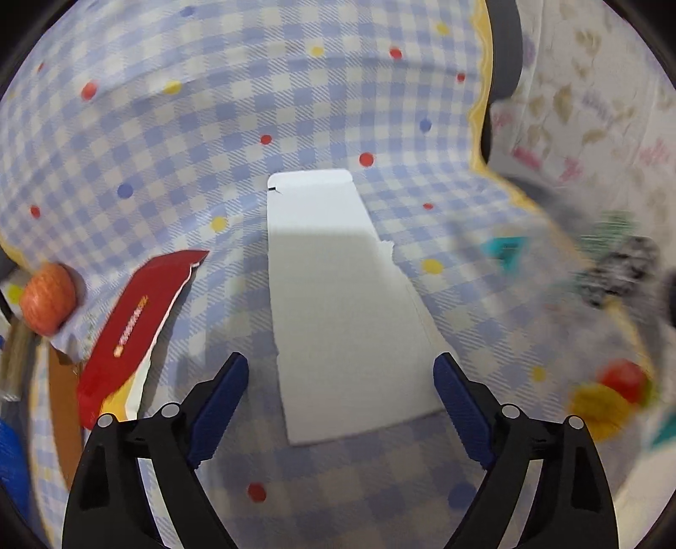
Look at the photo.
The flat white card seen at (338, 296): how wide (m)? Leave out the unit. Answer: 0.085
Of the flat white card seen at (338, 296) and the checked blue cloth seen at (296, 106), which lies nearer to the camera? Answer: flat white card
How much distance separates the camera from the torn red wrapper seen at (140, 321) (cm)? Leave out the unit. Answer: 13.3
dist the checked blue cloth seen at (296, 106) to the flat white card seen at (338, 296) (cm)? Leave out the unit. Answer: 15.5
